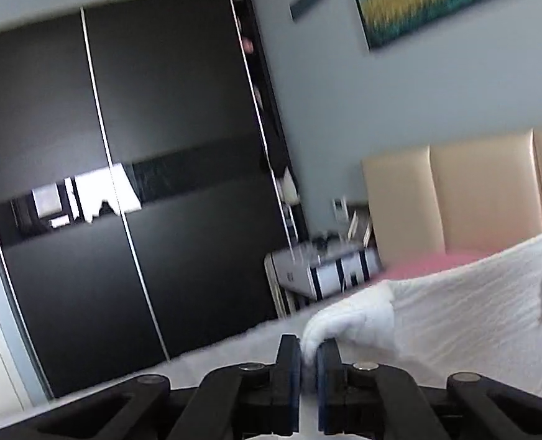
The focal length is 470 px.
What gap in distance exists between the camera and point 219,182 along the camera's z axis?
2.61 m

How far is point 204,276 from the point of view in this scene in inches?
100.80

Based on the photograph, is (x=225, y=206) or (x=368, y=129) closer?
(x=368, y=129)

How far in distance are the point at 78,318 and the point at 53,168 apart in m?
0.79

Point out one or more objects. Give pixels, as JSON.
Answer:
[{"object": "pink pillow", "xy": [433, 262]}, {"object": "white textured garment", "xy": [495, 318]}]

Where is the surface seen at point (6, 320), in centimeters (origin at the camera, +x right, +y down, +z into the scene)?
(-137.8, 50.1, 209.7)

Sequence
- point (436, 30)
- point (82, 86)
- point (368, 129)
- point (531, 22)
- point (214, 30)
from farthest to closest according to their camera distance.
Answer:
point (214, 30) → point (82, 86) → point (368, 129) → point (436, 30) → point (531, 22)

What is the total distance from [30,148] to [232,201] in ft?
3.84

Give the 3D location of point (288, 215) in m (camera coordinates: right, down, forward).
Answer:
(0.101, -0.028, 2.773)

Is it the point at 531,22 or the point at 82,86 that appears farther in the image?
the point at 82,86

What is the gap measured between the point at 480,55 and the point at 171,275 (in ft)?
6.14

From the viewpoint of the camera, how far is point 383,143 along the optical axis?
6.527 ft

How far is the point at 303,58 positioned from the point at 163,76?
779 millimetres

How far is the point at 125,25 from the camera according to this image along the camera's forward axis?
2.39 metres

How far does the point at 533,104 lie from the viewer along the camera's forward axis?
1232 millimetres

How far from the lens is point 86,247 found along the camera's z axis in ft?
7.63

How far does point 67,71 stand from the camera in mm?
2269

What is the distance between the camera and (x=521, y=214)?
50.01 inches
